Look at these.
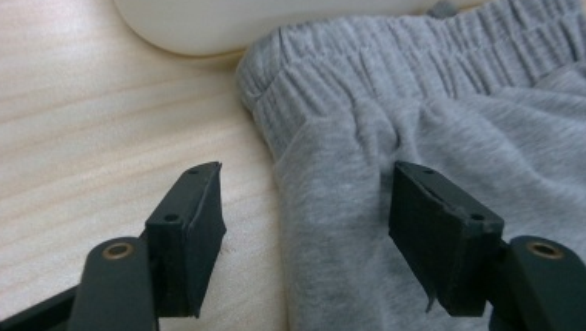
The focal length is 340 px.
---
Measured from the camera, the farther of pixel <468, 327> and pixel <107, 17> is pixel <107, 17>.
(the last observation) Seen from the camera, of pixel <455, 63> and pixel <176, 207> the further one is pixel <455, 63>.
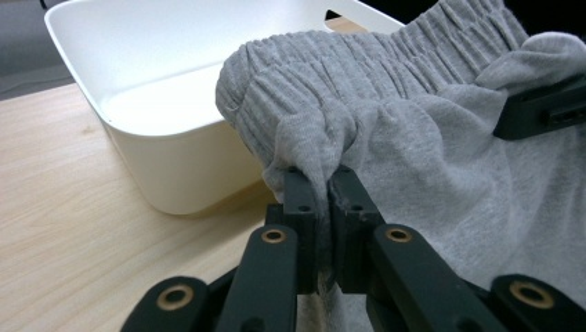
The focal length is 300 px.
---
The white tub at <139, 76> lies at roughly 0.330 meters from the camera.
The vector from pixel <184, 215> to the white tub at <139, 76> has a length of 0.187 meters.
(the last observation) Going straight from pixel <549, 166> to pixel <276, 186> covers 0.141 meters.
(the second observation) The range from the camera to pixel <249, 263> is 0.061 meters.
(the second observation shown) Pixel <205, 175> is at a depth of 0.206 meters.
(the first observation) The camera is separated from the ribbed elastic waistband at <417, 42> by 0.134 meters.
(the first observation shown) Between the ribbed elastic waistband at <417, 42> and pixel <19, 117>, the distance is 0.153 meters.
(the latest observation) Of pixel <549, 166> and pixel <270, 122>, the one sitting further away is pixel <549, 166>.
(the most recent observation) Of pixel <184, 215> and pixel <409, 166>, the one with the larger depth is pixel <184, 215>.
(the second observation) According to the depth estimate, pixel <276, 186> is 0.123 meters from the camera.
